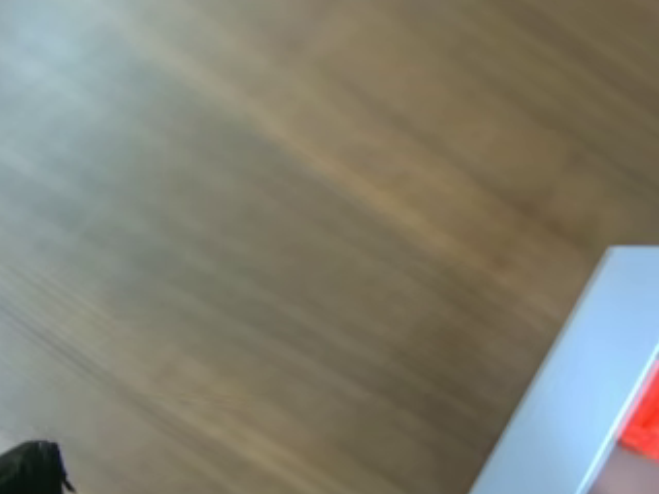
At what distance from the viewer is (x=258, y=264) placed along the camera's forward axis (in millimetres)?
364

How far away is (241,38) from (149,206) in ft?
0.338

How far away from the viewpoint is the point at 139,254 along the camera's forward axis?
0.357 metres

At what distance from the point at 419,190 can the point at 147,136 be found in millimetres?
149

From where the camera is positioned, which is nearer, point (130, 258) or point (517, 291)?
point (130, 258)

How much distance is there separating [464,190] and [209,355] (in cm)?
16.8

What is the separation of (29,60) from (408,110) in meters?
0.199

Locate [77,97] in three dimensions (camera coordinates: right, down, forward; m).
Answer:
(-0.129, -0.077, 0.353)

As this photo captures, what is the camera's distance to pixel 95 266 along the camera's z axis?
0.354 metres

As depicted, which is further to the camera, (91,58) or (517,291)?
(517,291)

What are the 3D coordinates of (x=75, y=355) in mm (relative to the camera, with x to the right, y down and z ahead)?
(-130, 55, 353)

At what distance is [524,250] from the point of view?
383mm

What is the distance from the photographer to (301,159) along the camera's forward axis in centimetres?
36.7

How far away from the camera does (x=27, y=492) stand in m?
0.089

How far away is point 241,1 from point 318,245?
139mm

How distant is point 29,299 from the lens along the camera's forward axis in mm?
350

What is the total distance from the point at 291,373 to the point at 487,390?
0.370ft

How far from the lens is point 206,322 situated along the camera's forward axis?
361 millimetres

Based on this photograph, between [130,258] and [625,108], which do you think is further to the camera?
[625,108]

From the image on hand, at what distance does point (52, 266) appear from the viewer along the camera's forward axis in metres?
0.351

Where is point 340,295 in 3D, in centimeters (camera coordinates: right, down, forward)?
(0.7, 2.6, 37.0)
